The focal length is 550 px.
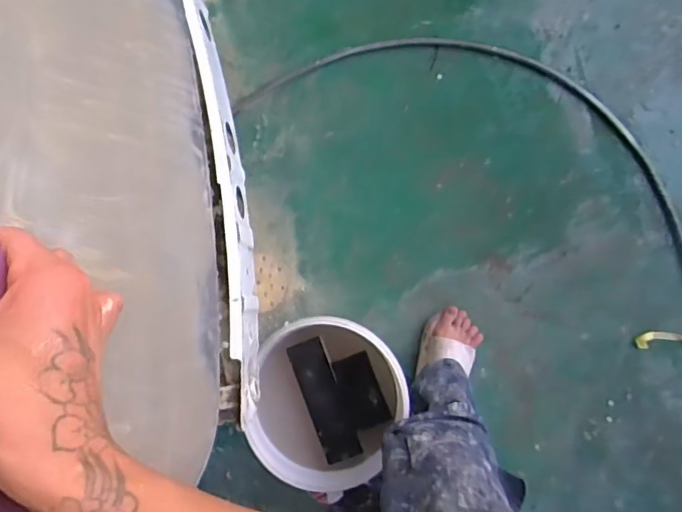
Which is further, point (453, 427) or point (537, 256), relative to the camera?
point (537, 256)

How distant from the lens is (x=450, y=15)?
1.32 metres

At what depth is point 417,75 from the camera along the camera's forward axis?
4.312ft

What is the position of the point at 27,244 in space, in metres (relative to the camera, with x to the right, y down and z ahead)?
(-0.142, -0.005, 0.241)

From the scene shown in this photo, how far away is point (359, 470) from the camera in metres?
1.01

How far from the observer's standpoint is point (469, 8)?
4.315 ft

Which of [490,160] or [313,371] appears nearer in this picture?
[313,371]

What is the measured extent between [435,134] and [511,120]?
173 millimetres

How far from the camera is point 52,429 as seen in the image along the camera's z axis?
210 millimetres

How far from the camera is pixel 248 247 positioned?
850mm

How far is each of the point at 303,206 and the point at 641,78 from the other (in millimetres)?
793

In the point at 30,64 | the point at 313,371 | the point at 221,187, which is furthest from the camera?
the point at 313,371

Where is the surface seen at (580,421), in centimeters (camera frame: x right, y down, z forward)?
(50.9, 35.5, 122.8)

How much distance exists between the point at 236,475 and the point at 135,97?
1100 millimetres

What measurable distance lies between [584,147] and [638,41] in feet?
0.88

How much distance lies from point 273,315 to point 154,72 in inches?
36.81

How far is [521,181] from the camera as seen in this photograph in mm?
1290

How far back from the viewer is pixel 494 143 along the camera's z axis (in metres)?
1.29

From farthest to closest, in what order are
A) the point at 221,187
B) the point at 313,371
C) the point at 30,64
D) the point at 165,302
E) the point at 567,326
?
the point at 567,326, the point at 313,371, the point at 221,187, the point at 165,302, the point at 30,64

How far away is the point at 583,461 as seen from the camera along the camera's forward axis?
1.22 meters

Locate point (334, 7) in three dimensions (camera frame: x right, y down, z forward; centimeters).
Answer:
(-1.8, -59.6, 132.4)

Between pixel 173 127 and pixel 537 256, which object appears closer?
pixel 173 127

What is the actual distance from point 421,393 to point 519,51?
811 millimetres
